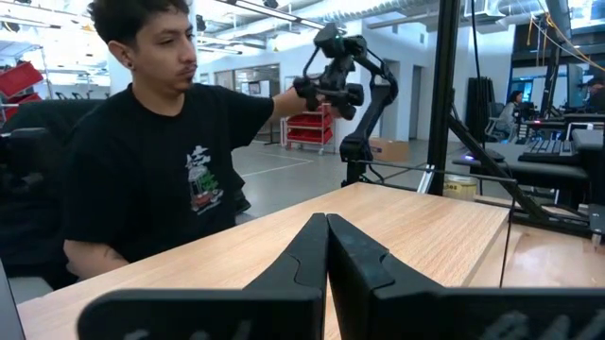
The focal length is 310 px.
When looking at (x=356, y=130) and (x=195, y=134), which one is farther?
(x=356, y=130)

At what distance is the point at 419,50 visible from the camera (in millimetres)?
4739

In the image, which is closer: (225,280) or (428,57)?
(225,280)

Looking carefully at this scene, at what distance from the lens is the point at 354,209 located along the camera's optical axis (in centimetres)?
35.1

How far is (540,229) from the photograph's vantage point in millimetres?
635

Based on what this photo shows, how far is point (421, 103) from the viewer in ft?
15.90

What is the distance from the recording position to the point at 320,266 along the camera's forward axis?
0.219 ft

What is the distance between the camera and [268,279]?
0.06m

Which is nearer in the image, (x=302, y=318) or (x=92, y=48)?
(x=302, y=318)

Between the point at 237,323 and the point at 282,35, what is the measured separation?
17.133 ft

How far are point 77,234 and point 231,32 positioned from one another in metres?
4.84

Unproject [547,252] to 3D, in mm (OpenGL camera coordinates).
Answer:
(436, -144, -536)

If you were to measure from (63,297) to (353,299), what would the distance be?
209 millimetres

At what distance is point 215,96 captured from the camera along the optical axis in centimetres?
69.6

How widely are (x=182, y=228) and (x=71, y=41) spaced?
4.60 meters

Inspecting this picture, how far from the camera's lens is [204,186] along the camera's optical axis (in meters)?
0.64

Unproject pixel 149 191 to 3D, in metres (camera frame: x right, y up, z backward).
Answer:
(-0.281, -0.037, -0.567)

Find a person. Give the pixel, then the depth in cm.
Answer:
(151, 150), 56.7 cm
